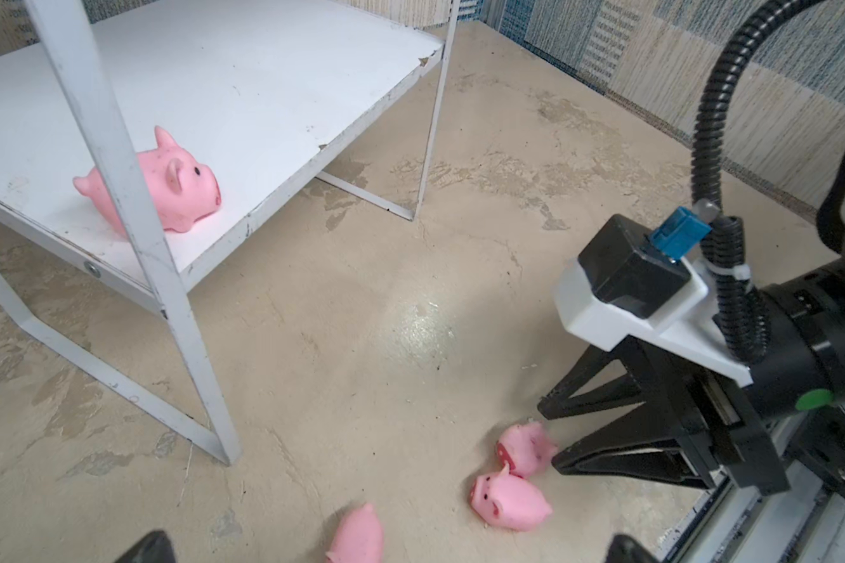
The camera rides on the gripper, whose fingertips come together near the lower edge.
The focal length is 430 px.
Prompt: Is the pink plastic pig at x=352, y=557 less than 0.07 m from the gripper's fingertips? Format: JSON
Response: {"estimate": false}

